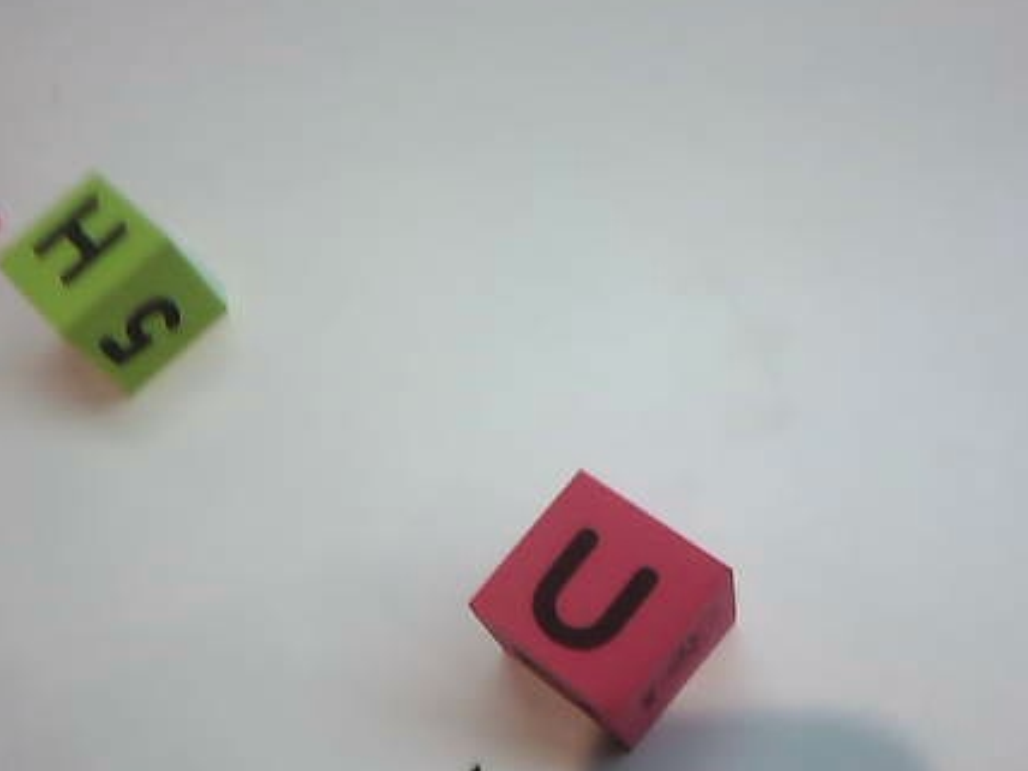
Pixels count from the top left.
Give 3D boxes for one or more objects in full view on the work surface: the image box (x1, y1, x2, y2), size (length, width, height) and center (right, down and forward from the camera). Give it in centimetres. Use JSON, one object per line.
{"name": "red letter cube", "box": [471, 471, 735, 747], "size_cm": [5.3, 5.1, 5.0], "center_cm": [2.7, 6.8, 30.7]}

